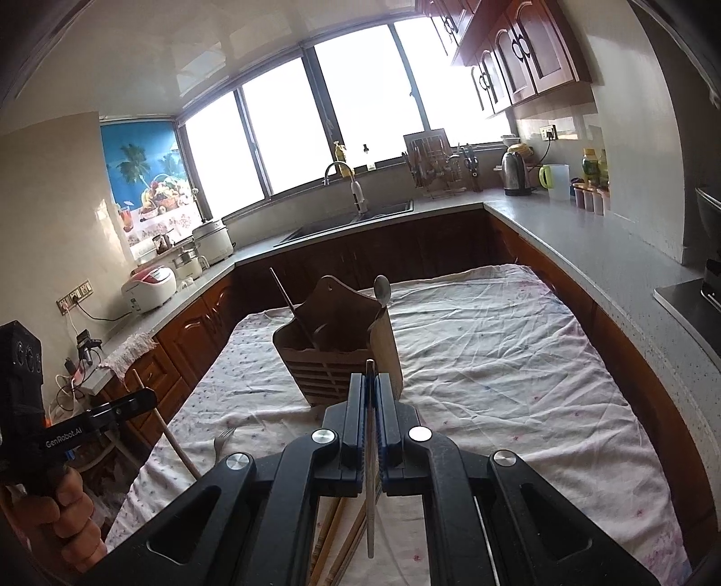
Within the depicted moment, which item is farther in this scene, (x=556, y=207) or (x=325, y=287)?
(x=556, y=207)

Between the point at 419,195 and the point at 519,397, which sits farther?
the point at 419,195

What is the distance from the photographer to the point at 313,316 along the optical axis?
391 mm

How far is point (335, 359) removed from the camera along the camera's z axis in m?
0.337

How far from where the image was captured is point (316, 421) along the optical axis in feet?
1.260

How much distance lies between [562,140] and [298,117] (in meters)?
1.801

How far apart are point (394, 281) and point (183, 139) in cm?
232.2

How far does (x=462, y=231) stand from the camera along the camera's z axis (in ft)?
4.054

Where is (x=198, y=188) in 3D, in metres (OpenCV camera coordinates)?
(-1.522, -1.096, 2.014)

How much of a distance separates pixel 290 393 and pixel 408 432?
41.7 centimetres

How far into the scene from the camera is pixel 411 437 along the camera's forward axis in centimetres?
7.5

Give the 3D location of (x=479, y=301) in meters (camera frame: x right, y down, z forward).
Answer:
(0.232, -0.016, 0.541)

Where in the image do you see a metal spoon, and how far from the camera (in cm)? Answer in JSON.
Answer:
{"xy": [382, 288], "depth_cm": 33.6}

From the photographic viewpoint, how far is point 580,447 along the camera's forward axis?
0.696ft

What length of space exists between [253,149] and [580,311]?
2340 millimetres

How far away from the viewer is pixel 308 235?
1611mm

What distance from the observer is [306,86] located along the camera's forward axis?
1.567 meters

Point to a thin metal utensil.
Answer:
[370, 501]

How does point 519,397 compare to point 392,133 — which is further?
point 392,133
